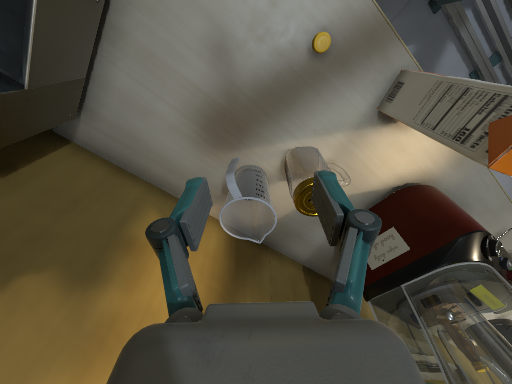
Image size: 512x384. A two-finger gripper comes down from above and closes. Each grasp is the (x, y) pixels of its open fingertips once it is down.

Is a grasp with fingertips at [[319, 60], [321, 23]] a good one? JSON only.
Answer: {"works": true}

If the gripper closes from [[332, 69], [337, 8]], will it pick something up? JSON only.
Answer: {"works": false, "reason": "slips"}

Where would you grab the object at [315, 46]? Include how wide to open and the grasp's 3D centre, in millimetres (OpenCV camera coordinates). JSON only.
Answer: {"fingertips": [[318, 61], [323, 22]], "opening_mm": 48, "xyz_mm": [100, -229, 310]}

